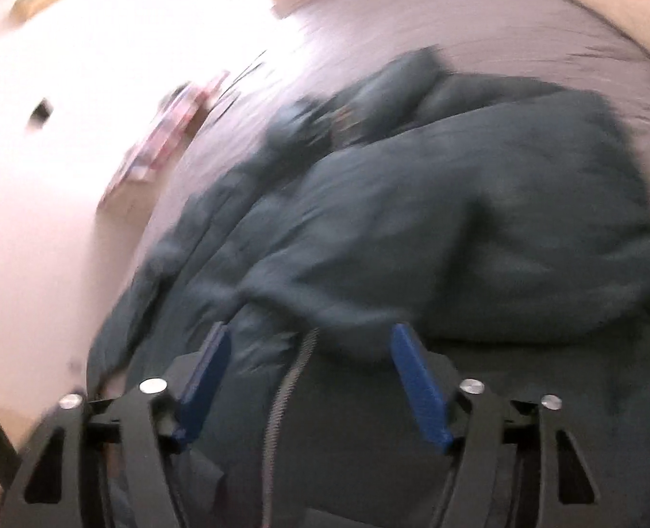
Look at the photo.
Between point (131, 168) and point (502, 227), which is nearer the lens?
Point (502, 227).
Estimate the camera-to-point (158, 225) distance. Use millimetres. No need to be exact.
Around 578mm.
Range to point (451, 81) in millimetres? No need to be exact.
Around 241mm.
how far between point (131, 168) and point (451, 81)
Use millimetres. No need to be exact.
Around 1474mm.
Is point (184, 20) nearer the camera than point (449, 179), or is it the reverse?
Point (449, 179).
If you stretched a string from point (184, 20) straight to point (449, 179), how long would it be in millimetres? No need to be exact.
Around 3122mm.
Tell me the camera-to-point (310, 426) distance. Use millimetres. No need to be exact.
Around 167mm.
